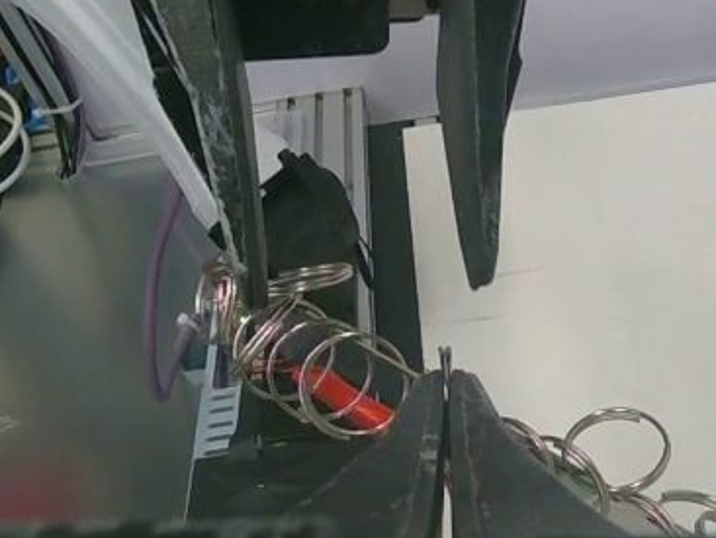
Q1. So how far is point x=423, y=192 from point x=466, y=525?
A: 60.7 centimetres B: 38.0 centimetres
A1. A

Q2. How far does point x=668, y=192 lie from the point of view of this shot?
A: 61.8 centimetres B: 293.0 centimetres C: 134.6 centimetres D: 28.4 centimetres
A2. A

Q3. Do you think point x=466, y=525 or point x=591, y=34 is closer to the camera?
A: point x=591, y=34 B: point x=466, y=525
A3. B

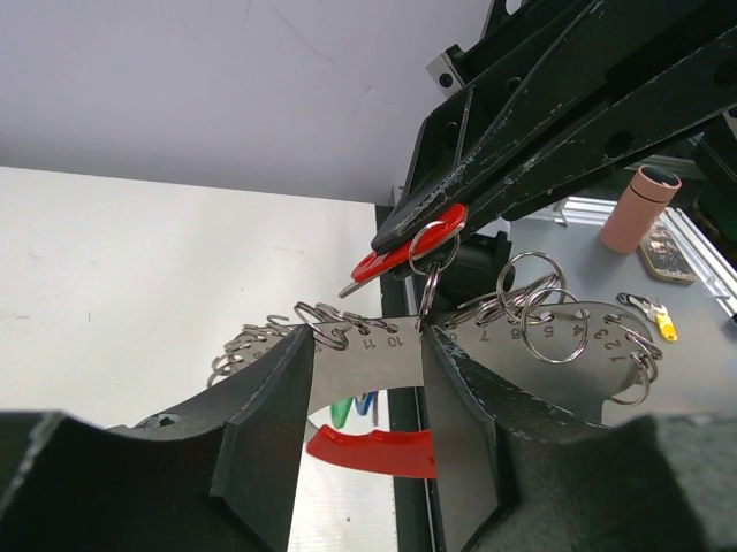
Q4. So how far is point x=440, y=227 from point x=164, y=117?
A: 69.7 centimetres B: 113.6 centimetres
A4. A

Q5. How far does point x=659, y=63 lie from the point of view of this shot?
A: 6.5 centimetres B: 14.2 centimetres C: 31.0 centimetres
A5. B

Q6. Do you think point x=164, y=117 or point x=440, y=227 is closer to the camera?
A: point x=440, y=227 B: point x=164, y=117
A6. A

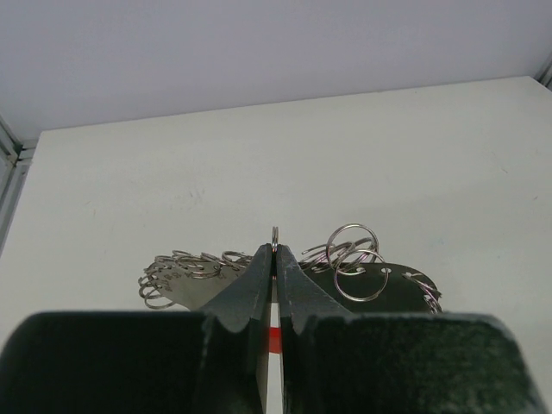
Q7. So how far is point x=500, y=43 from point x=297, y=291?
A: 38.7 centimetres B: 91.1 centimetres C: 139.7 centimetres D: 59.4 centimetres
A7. B

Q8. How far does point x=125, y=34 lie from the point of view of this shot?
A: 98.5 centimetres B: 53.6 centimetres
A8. B

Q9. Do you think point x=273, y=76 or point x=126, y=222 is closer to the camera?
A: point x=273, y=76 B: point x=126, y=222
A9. B

